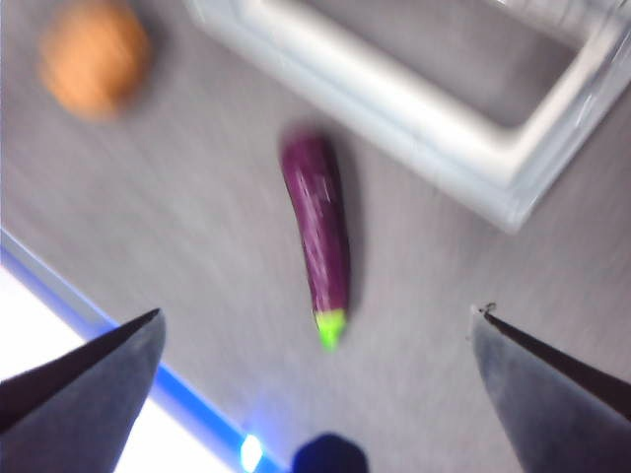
- line length the eggplant @ column 308, row 155 to the round orange-brown potato @ column 95, row 49: 18 cm
- the eggplant @ column 308, row 155_width: 3 cm
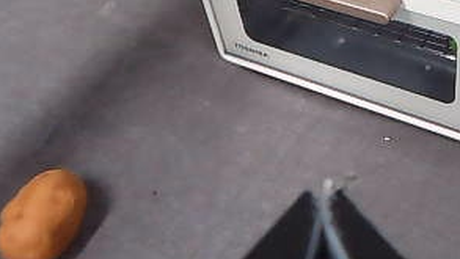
- the round orange-brown potato @ column 41, row 218_width: 6 cm
